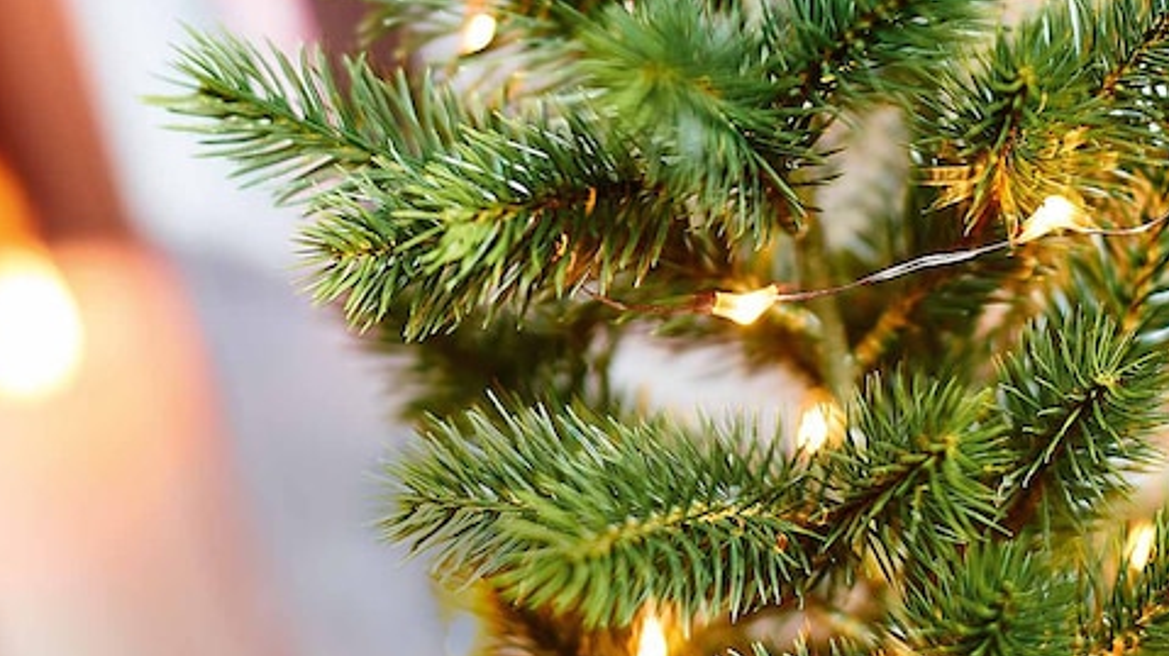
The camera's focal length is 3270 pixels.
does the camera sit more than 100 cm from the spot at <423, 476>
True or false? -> False
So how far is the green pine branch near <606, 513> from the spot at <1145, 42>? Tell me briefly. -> roughly 16.5 cm
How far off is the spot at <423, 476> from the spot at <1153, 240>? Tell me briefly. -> Roughly 18.6 cm.
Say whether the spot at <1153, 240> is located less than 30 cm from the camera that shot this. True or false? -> False
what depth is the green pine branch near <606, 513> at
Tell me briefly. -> The green pine branch near <606, 513> sits about 74.9 cm away.
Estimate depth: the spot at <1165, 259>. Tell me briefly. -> It's 79.7 cm away.
